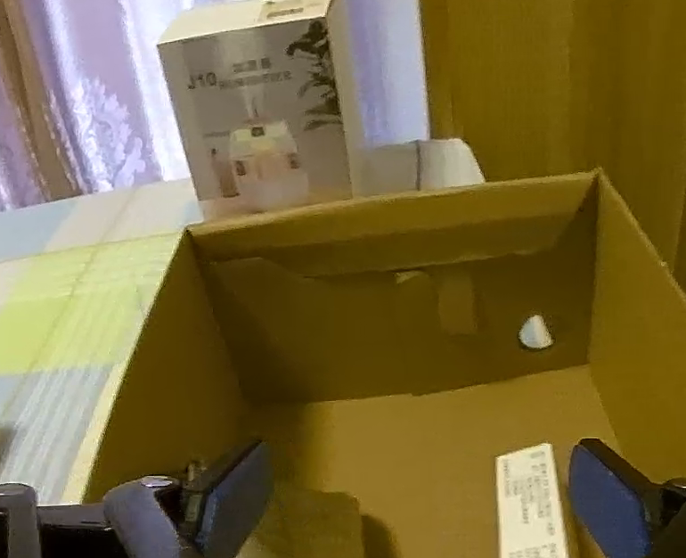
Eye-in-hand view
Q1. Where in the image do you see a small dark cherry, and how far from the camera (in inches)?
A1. I can't see the small dark cherry here.

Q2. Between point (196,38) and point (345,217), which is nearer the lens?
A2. point (345,217)

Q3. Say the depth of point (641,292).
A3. 10.6 inches

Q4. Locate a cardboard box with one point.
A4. (645,263)

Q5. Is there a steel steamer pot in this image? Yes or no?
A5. no

